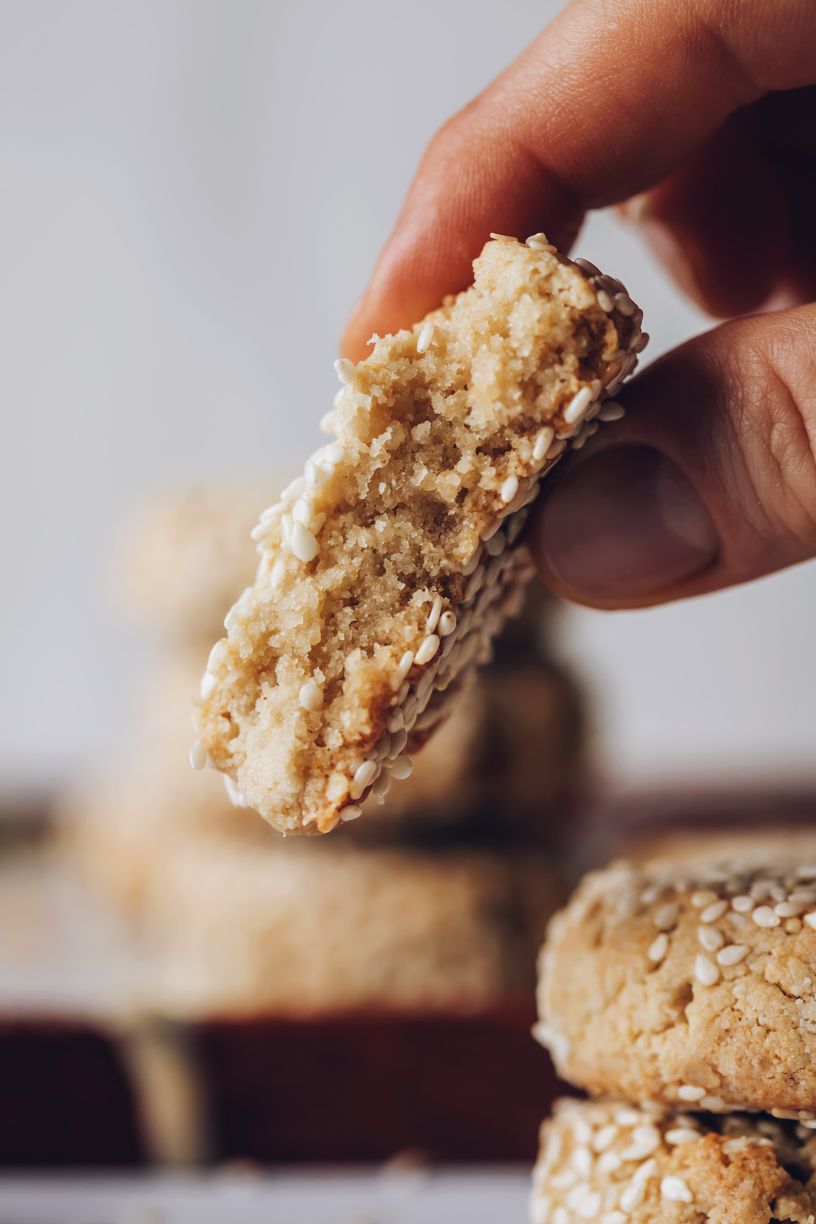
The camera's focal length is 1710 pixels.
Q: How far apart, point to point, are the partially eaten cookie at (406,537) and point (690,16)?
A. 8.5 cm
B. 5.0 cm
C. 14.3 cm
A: B
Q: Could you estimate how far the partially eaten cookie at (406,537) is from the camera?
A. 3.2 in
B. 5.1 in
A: B
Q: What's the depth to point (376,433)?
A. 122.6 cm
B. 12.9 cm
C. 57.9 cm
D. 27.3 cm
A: B
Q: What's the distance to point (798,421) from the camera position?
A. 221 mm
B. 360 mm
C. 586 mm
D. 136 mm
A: D
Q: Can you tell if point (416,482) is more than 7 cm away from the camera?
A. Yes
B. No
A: A
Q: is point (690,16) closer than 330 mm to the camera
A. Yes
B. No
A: A
